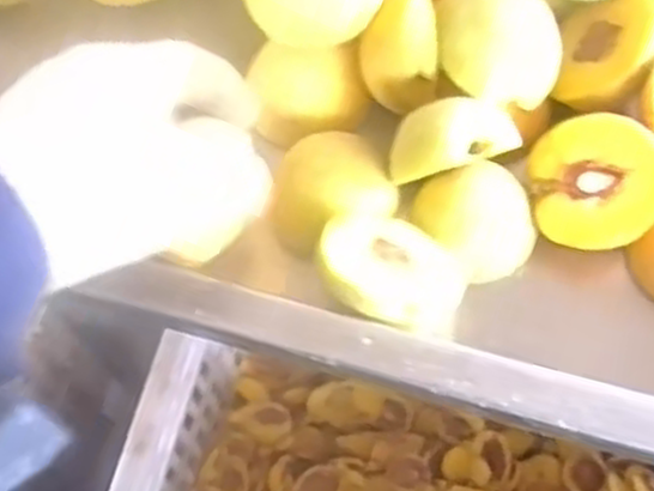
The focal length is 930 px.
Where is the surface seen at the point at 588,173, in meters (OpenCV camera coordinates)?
(0.122, -0.034, 0.432)

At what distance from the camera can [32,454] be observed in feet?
1.046

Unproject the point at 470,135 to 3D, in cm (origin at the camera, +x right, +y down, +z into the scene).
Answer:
(6.5, -4.9, 41.9)

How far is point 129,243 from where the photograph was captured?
356 millimetres

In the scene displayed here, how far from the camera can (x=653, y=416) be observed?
14.42 inches

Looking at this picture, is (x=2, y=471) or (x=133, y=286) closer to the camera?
(x=2, y=471)

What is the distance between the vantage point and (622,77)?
44.5 centimetres

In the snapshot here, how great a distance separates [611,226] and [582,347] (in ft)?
0.191

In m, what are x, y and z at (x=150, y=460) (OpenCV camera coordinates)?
(-0.103, 0.126, 0.549)

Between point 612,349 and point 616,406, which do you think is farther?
point 612,349

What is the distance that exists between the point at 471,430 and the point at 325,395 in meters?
0.105

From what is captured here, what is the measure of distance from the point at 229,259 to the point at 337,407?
0.649ft

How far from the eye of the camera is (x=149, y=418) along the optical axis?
0.557 meters

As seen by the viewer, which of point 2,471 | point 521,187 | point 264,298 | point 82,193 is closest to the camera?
point 2,471

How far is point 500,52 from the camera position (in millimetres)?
424

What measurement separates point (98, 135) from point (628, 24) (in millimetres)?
262

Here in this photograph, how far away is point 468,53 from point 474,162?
1.97 inches

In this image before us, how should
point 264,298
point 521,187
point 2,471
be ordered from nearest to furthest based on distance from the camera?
1. point 2,471
2. point 264,298
3. point 521,187

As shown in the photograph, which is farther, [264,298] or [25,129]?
[264,298]

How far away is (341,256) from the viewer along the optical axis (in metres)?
0.403

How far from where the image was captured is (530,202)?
0.440 meters

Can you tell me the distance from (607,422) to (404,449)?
0.964 feet

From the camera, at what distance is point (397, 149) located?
17.12 inches
